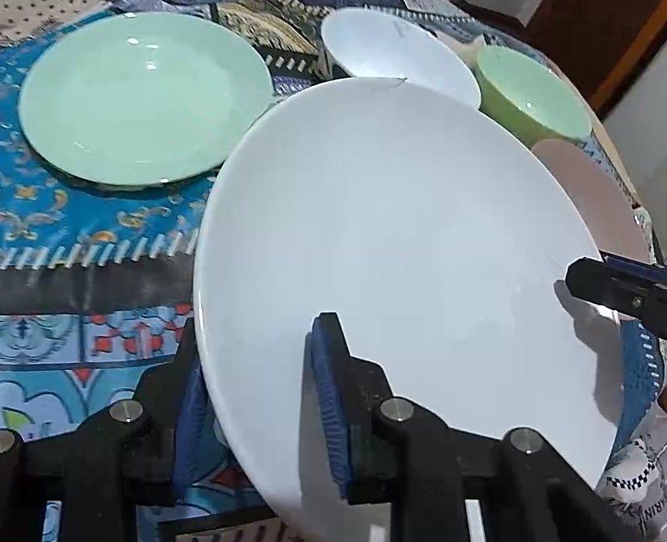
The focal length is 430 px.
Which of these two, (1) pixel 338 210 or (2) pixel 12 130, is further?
(2) pixel 12 130

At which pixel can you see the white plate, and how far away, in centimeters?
(392,244), 15.6 centimeters

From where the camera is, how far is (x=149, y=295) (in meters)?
0.21

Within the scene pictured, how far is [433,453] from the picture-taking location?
0.07 meters

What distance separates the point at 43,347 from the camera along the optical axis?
0.17 meters

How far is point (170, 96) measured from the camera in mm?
266

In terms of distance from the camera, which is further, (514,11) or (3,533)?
(514,11)

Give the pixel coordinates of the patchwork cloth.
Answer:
(41,215)

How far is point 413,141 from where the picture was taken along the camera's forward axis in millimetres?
172

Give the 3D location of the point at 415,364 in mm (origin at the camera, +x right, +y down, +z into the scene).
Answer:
(29, 32, 144)

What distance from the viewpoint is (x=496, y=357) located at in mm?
160

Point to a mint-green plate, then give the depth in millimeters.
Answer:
(143, 100), 258 millimeters

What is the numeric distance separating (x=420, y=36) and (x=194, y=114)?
0.22 metres

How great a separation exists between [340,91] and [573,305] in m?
0.14

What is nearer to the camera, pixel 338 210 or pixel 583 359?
pixel 338 210

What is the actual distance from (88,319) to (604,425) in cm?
24.9

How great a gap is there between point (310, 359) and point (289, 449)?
0.093 feet

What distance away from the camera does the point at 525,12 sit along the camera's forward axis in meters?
1.91

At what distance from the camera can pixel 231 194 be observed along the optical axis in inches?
4.69

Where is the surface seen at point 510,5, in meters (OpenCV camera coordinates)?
(1.024, -1.380, 1.880)
